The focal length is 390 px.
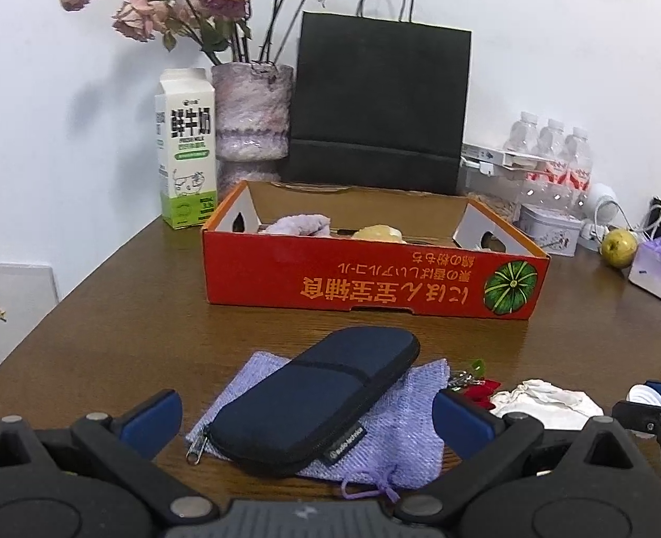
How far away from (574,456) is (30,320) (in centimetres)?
109.6

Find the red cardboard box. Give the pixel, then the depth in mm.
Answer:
(373, 281), 345 mm

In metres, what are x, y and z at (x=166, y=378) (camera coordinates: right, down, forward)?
(-0.116, 0.076, 0.254)

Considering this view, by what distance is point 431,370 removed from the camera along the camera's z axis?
22.6 centimetres

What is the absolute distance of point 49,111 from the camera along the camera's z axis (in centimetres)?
61.1

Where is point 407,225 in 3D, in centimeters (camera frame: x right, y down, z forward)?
(11.2, -6.4, 56.2)

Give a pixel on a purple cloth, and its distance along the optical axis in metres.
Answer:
[299,223], 0.414 metres

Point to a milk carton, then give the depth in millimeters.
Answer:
[185, 154], 508 millimeters

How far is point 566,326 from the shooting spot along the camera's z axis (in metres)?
0.370

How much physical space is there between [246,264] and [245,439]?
187 millimetres

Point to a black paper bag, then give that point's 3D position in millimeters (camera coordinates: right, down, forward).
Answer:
[377,107], at (70, -235, 539)

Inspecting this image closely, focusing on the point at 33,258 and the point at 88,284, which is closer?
the point at 88,284

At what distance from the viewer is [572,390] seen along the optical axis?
0.271 meters

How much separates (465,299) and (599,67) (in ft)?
2.137

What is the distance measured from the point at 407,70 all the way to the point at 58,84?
2.178 ft

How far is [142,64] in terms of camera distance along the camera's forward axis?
593 mm

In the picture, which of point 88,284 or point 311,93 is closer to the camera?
point 88,284

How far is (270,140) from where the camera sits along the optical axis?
1.806ft

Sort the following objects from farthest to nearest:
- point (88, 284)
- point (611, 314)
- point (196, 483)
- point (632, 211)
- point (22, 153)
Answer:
point (632, 211), point (22, 153), point (611, 314), point (88, 284), point (196, 483)

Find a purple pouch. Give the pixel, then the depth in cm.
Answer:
(393, 418), 20.2 cm

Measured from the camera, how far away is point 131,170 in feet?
2.208

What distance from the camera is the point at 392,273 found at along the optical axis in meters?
0.342

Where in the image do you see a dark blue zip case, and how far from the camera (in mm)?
(314,408), 185 mm
